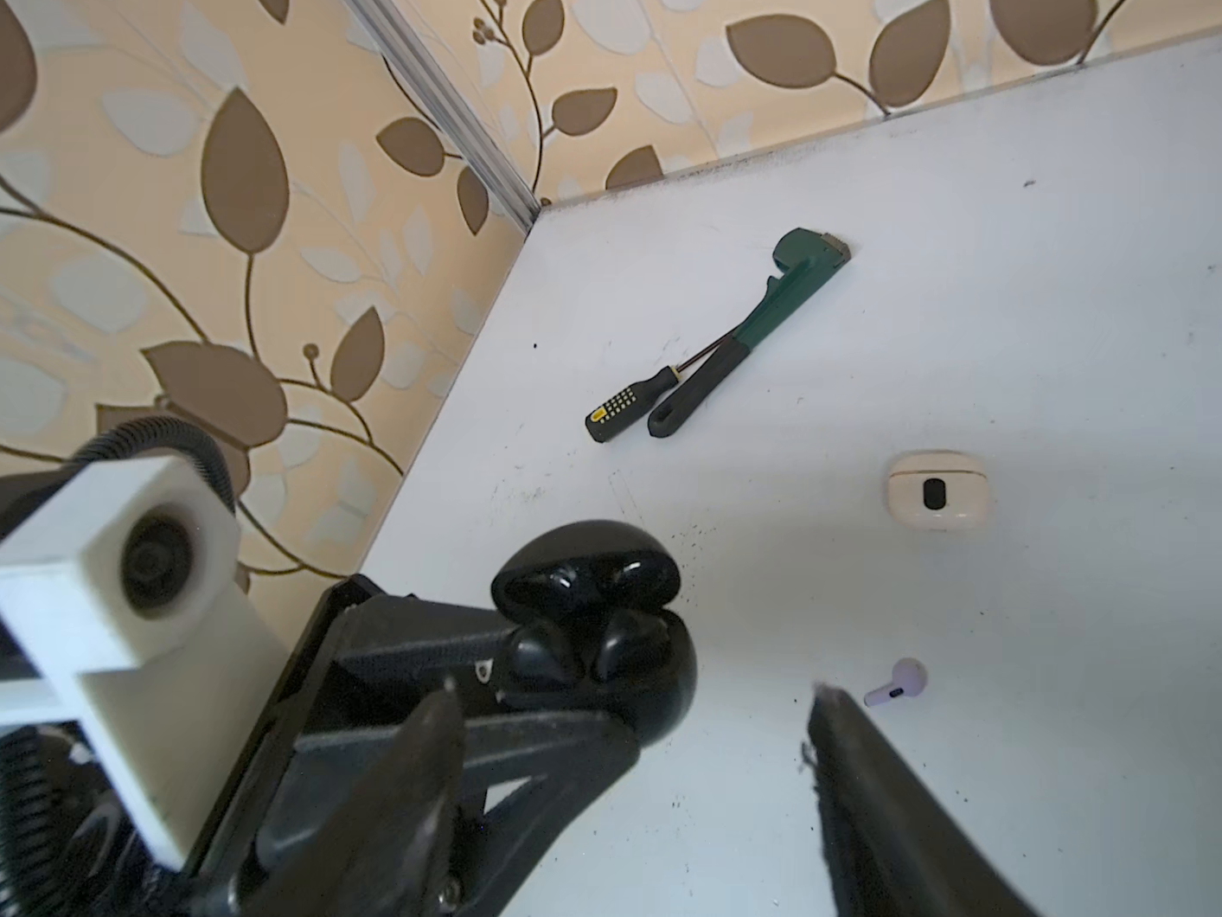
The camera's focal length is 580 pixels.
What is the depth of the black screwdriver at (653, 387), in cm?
50.9
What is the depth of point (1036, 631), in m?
0.30
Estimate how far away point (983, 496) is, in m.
0.34
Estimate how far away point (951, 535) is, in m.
0.35
